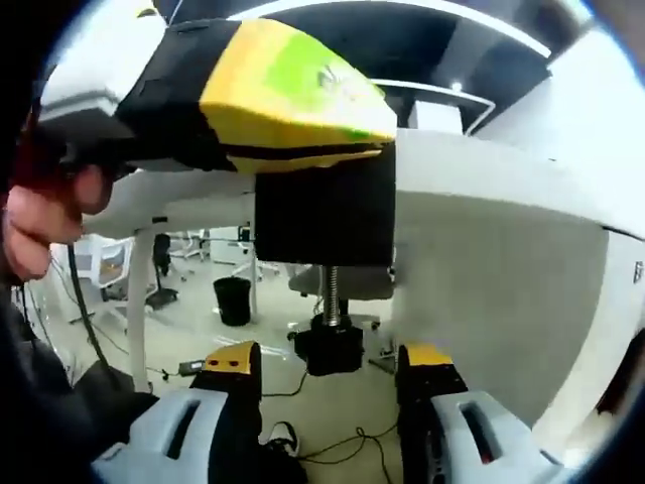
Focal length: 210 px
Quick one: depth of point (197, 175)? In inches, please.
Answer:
about 3 in
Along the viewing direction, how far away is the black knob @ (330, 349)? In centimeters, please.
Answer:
about 9 cm
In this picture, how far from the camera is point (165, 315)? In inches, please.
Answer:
about 44 in
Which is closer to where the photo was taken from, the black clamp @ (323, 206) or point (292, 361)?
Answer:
the black clamp @ (323, 206)
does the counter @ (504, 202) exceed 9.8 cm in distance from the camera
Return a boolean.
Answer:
false
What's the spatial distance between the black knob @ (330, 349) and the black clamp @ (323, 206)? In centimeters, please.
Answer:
about 6 cm
